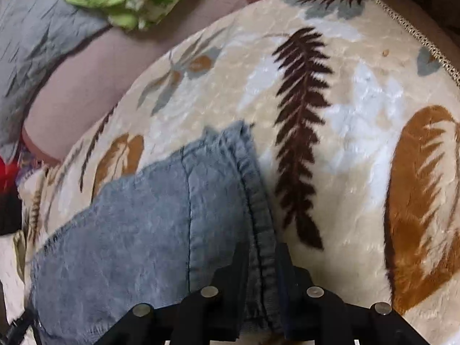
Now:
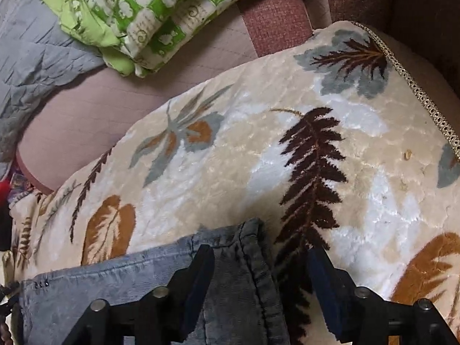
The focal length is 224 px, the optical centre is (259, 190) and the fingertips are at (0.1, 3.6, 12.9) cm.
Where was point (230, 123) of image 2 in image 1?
[227, 49]
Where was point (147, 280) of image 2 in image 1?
[143, 195]
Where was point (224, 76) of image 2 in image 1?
[220, 22]
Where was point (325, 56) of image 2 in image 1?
out of view
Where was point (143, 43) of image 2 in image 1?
out of view
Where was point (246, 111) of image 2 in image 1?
[241, 40]
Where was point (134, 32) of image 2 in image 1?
out of view
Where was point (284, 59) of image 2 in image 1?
[271, 2]
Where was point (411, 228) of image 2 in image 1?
[398, 102]
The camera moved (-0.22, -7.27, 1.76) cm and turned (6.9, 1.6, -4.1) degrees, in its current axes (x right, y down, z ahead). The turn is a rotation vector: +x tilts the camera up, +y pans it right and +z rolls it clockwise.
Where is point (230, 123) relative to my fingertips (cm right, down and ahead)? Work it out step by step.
Same point in image 1: (227, 49)
Lens distortion: too large to triangulate
Depth by eye ~ 24.3 cm
Right of the camera ~ -3.2 cm
Down from the camera ~ -7.5 cm
From the fingertips = (right, down, depth) - fingertips = (-3.2, -7.5, 24.3) - (0.1, 3.6, 12.9) = (-3.3, -11.1, 11.4) cm
Between the fingers? no
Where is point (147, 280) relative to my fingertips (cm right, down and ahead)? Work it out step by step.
Same point in image 1: (143, 195)
Lens distortion: too large to triangulate
Depth by eye ~ 18.9 cm
Right of the camera ~ -11.1 cm
Down from the camera ~ 9.0 cm
From the fingertips = (right, down, depth) - fingertips = (-11.1, 9.0, 18.9) - (0.1, 3.6, 12.9) = (-11.2, 5.4, 6.0) cm
Between the fingers? no
